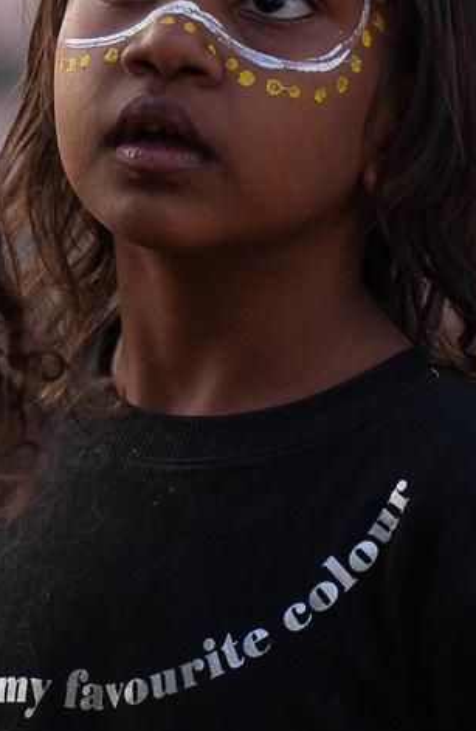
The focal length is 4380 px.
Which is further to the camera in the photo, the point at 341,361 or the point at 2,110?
the point at 2,110

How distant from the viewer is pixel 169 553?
340 cm

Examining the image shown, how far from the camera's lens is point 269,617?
327 centimetres

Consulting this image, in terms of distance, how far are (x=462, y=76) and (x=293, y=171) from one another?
0.27 meters

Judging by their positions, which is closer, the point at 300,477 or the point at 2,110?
the point at 300,477

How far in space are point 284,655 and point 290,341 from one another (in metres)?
0.38

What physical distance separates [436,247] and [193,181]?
36cm

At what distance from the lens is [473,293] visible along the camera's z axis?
370cm

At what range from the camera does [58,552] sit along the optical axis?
11.7ft

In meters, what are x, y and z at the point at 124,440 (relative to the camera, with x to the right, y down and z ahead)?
(-0.09, 0.06, 3.62)

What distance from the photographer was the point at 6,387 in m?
3.45

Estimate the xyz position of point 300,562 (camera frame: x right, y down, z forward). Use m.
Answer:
(0.05, 0.15, 3.27)

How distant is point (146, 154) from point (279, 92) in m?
0.12

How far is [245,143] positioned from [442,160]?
0.89ft

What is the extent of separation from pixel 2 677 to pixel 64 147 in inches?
17.3

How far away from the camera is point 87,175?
3.51m

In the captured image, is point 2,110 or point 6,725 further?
point 2,110

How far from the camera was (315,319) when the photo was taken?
140 inches

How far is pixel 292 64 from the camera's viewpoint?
3.48 metres

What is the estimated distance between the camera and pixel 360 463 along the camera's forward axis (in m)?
3.32

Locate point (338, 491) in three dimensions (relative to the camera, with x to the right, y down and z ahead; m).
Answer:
(0.08, 0.10, 3.31)
